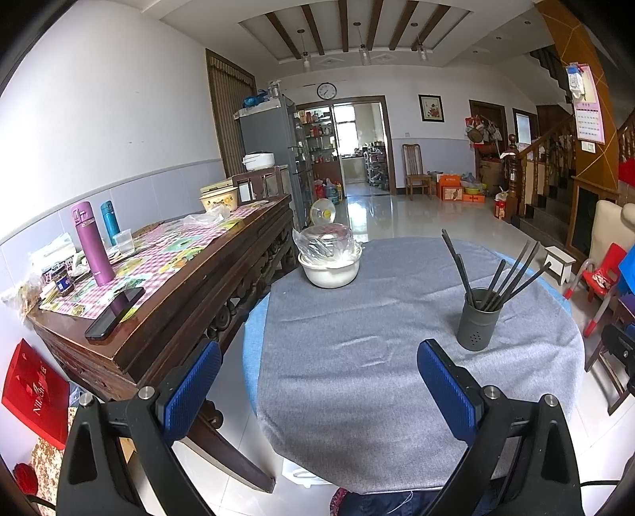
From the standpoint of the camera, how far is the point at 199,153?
185.7cm

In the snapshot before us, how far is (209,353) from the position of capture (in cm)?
10.1

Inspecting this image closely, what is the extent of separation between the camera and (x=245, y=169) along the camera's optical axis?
267.3 centimetres

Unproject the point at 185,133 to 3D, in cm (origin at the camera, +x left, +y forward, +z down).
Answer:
(112.0, 161.3, -118.2)

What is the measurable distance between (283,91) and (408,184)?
2970 millimetres

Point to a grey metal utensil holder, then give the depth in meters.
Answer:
[478,317], 0.352 meters

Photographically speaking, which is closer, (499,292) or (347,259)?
(499,292)

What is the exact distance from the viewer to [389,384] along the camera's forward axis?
36.7cm

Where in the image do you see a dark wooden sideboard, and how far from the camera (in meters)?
[166, 293], 0.350 meters

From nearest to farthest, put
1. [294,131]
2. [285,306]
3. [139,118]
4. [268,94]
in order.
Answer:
[285,306], [139,118], [268,94], [294,131]

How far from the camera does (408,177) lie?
4.082 m

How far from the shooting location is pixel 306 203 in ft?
10.551

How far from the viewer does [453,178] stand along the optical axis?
3.589 meters

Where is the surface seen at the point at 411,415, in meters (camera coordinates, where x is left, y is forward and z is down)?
(-0.143, 0.302, 0.216)

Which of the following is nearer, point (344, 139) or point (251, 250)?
point (251, 250)

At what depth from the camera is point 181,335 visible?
1.201ft

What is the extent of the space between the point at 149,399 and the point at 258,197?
5.747 feet

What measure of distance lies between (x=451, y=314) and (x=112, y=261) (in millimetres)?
994

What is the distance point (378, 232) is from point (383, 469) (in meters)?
2.673
